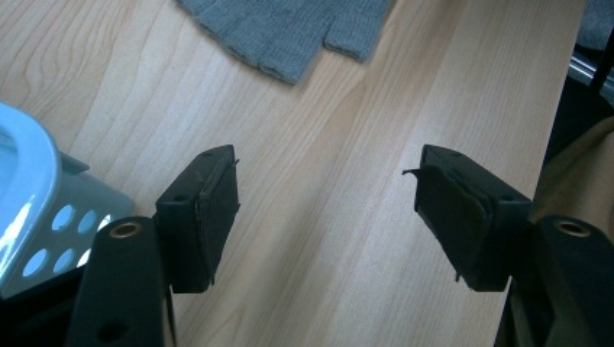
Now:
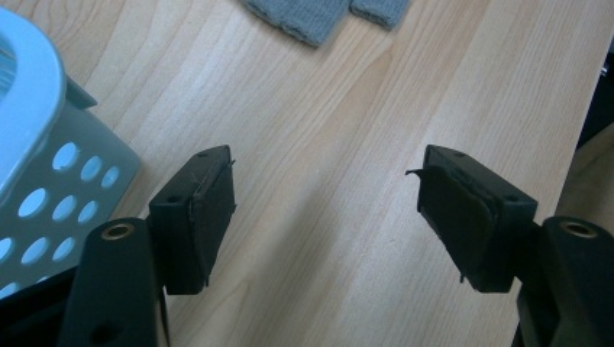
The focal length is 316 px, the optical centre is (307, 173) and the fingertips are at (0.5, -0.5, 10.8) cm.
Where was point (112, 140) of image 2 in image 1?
[104, 192]
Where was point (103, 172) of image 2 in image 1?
[98, 222]
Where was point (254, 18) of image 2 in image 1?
[233, 59]
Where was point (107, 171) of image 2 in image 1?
[102, 220]
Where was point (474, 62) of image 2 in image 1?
[443, 87]
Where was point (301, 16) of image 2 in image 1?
[277, 56]
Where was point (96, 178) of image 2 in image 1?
[92, 229]
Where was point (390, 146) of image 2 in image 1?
[367, 173]
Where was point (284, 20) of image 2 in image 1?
[261, 62]
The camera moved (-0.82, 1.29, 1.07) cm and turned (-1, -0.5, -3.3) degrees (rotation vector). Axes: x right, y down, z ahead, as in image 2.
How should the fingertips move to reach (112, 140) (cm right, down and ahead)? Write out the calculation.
Same point in image 1: (104, 192)
Lens distortion: small
Corrected for the turn = (104, 192) rotated by (1, 0.5, 3.3) degrees = (107, 175)
Parallax in y = 175 - 140 = 35 px
Pixels from centre = 175 - 173 = 2 px
Depth = (focal length * move down - pixels from centre * move ahead) / parallax = (316 * 1.29 - 2 * 1.07) / 35 = (407.64 - 2.14) / 35 = 405.5 / 35 = 11.6 cm
Right of the camera = (x - centre x) * depth / focal length = (112 - 307) * 11.6 / 316 = -7.2 cm
Down from the camera = (y - centre y) * depth / focal length = (140 - 173) * 11.6 / 316 = -1.2 cm
Offset = (right, down, depth) - fingertips = (-7.2, -1.2, 11.6) - (0.5, -0.5, 10.8) = (-7.7, -0.7, 0.8) cm
Between the fingers? no
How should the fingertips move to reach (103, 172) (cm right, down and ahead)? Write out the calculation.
Same point in image 1: (98, 222)
Lens distortion: small
Corrected for the turn = (98, 222) rotated by (1, 0.5, 3.3) degrees = (100, 204)
Parallax in y = 204 - 172 = 32 px
Pixels from centre = 204 - 173 = 31 px
Depth = (focal length * move down - pixels from centre * move ahead) / parallax = (316 * 1.29 - 31 * 1.07) / 32 = (407.64 - 33.17) / 32 = 374.47 / 32 = 11.7 cm
Right of the camera = (x - centre x) * depth / focal length = (103 - 307) * 11.7 / 316 = -7.6 cm
Down from the camera = (y - centre y) * depth / focal length = (172 - 173) * 11.7 / 316 = 0.0 cm
Offset = (right, down, depth) - fingertips = (-7.6, 0.0, 11.7) - (0.5, -0.5, 10.8) = (-8.1, 0.5, 0.9) cm
Between the fingers? no
